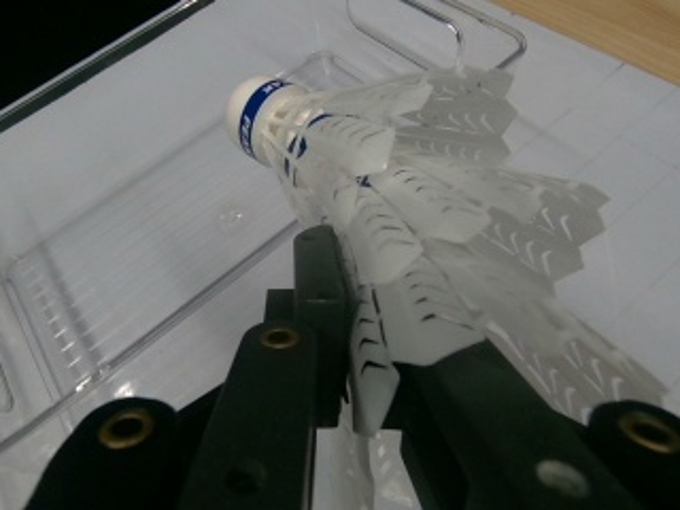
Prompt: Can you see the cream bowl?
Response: No.

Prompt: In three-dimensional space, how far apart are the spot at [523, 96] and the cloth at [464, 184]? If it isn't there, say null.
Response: null

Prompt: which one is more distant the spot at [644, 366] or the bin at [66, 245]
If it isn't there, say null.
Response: The bin at [66, 245] is more distant.

